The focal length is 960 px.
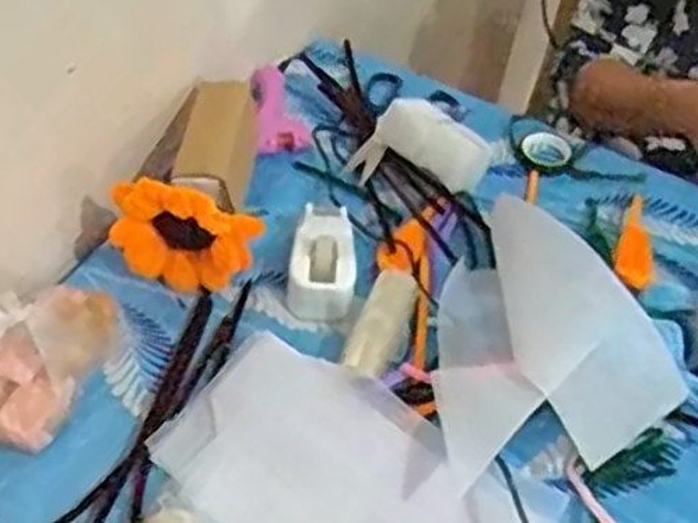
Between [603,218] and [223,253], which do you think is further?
[603,218]

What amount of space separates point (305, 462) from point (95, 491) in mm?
148

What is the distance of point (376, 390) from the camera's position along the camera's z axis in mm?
712

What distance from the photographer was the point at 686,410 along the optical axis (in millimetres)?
759

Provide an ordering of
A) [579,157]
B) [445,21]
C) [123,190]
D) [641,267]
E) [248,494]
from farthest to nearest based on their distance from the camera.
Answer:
1. [445,21]
2. [579,157]
3. [641,267]
4. [123,190]
5. [248,494]

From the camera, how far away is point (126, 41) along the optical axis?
0.771 meters

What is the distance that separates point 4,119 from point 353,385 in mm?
317

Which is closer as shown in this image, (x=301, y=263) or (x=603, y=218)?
(x=301, y=263)

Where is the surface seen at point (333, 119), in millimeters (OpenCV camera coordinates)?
(-15, -142, 958)

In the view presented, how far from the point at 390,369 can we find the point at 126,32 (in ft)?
1.121

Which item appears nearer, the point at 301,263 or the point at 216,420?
the point at 216,420

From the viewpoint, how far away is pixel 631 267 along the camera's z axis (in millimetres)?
843

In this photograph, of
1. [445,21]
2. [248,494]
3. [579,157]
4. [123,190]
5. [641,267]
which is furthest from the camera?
[445,21]

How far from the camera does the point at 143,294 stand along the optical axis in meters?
0.795

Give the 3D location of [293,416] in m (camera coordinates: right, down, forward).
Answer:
(-0.041, 0.113, 0.699)

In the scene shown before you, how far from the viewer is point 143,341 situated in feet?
2.493

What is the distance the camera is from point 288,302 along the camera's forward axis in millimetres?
787

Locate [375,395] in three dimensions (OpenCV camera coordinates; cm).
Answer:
(2.0, 9.9, 71.1)

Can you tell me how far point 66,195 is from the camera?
2.556ft

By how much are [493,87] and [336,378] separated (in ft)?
3.649

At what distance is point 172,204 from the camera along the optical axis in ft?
2.399

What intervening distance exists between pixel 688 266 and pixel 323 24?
49.3 cm

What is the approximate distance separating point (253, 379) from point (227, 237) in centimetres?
11.7
